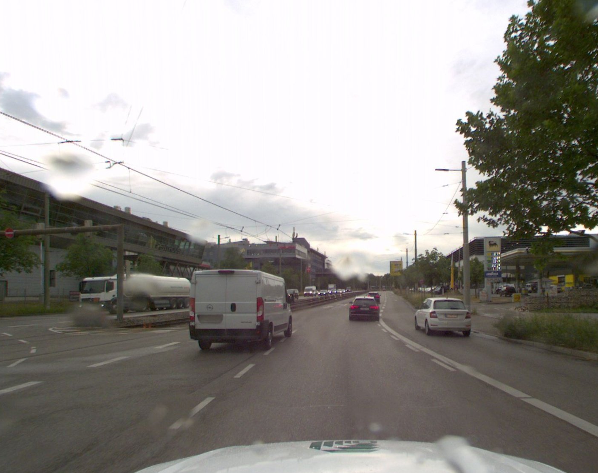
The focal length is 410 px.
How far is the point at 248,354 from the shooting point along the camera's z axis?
10876 millimetres

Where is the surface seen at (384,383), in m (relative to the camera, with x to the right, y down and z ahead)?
(1.52, 2.54, 6.87)

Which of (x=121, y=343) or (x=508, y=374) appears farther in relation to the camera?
(x=121, y=343)

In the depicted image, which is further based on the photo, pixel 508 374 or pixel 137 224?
pixel 137 224

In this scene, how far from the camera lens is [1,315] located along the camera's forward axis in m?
36.7

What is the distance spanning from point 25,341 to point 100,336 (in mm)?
2514

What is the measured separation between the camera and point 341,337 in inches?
590

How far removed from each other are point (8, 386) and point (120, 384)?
6.74 feet

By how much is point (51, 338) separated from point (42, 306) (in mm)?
36321

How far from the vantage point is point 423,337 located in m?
14.5

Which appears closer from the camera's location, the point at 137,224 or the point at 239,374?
the point at 239,374

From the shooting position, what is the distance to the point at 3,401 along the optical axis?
6466 mm

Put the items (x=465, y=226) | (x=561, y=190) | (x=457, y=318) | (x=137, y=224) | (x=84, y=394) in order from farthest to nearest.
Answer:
(x=137, y=224)
(x=465, y=226)
(x=457, y=318)
(x=561, y=190)
(x=84, y=394)

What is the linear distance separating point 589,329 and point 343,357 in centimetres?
700

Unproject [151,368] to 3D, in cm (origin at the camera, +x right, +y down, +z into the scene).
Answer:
(-319, 289, 912)

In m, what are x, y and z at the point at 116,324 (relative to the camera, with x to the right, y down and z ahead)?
(-9.71, 4.80, 22.92)

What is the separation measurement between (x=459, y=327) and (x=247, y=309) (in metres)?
8.01

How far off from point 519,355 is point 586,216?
5.82 meters

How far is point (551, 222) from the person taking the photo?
1216 cm

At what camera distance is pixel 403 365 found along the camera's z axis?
8685 mm

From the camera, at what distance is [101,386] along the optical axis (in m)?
7.35

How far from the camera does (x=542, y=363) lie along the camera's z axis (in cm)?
886

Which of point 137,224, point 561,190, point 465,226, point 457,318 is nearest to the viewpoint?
point 561,190
